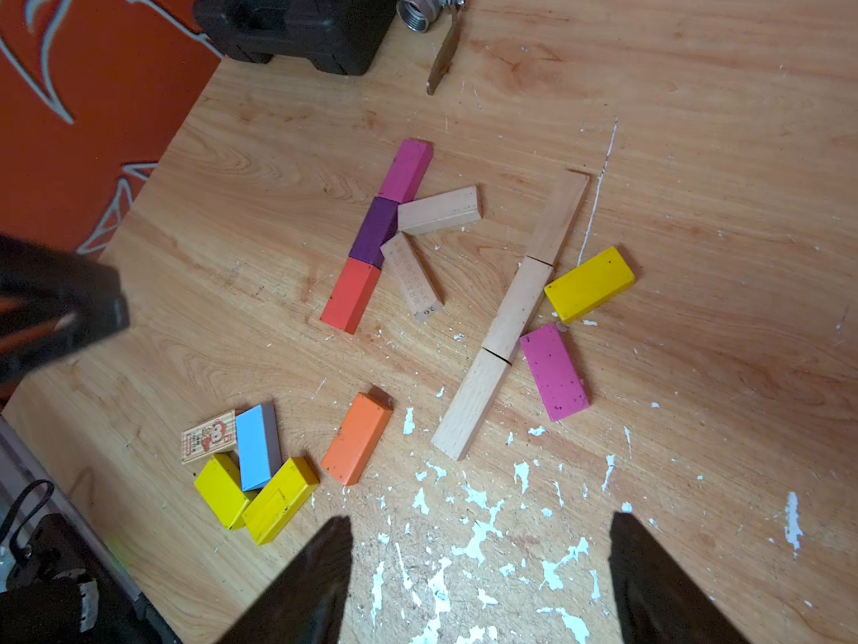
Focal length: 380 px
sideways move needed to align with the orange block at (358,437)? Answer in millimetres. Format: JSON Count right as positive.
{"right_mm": -100}
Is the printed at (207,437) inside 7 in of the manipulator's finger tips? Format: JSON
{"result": false}
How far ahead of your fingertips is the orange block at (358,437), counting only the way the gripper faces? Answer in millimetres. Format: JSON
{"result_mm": 163}
